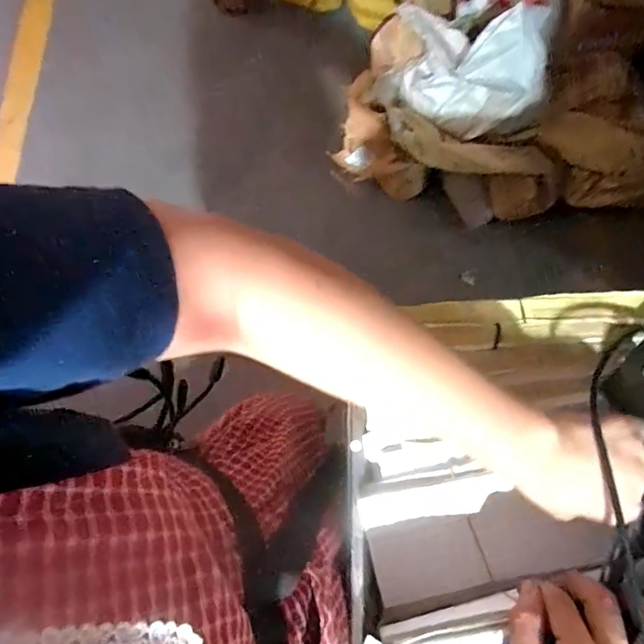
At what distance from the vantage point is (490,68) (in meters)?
1.011

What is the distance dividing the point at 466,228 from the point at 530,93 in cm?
45.7

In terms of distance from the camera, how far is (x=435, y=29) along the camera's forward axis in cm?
117.4

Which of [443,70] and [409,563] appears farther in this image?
[443,70]

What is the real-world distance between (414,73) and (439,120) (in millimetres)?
130

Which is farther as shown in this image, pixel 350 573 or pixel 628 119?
pixel 628 119

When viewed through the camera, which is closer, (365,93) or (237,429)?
(237,429)

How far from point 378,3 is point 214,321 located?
5.178 ft

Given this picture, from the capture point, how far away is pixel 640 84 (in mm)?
1106

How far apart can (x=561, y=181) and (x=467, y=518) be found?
1144mm

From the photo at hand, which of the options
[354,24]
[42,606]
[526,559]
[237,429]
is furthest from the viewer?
[354,24]

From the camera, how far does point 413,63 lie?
4.217ft

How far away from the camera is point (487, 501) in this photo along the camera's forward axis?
1.318 feet

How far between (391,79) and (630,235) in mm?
812

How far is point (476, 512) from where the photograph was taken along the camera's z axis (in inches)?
15.78

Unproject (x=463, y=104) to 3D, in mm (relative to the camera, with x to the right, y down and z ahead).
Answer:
(370, -556, 1211)

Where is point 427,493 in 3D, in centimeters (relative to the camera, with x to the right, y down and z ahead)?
(9.6, 15.7, 40.4)

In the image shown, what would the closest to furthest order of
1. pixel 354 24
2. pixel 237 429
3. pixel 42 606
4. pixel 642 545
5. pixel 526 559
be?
pixel 42 606 < pixel 642 545 < pixel 526 559 < pixel 237 429 < pixel 354 24

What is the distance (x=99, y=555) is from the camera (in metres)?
0.178

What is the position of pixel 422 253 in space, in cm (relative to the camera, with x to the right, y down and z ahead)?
(33.9, -22.4, 153.7)

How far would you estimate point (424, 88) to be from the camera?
1.191 m

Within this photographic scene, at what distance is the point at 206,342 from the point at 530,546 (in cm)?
33.4

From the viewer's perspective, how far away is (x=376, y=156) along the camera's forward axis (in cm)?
130.0
